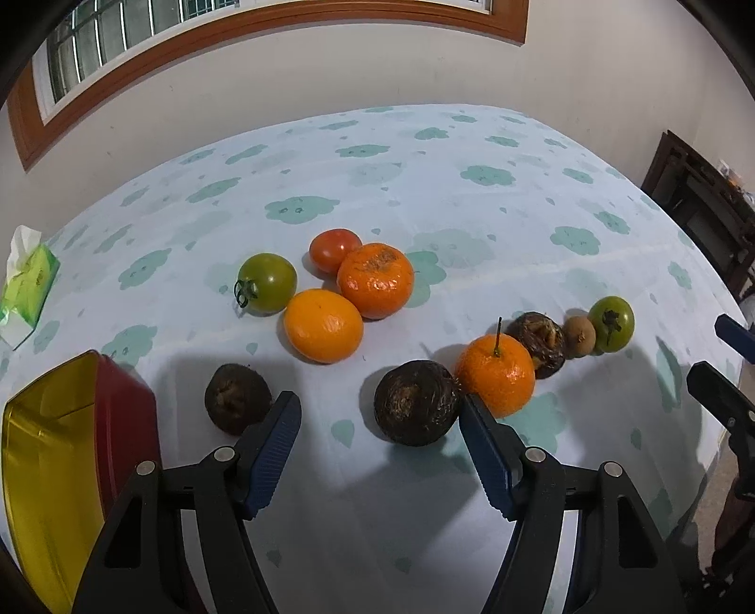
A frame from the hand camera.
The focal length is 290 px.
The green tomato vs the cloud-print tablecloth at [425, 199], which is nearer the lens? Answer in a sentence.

It looks like the green tomato is nearer.

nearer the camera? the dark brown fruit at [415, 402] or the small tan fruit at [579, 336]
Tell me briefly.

The dark brown fruit, I think.

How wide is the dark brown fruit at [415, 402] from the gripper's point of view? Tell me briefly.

Close to 0.039 metres.

